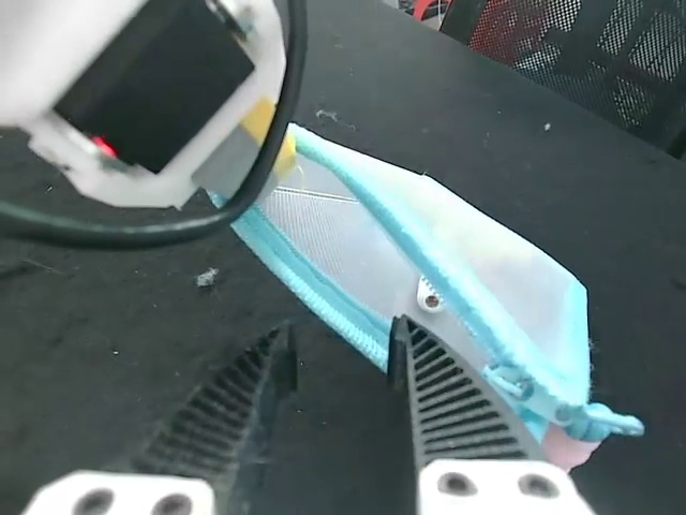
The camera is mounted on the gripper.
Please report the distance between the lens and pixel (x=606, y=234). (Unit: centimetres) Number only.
31.8

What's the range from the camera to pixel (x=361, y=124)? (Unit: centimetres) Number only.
37.2

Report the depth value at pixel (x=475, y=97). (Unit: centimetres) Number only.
40.4

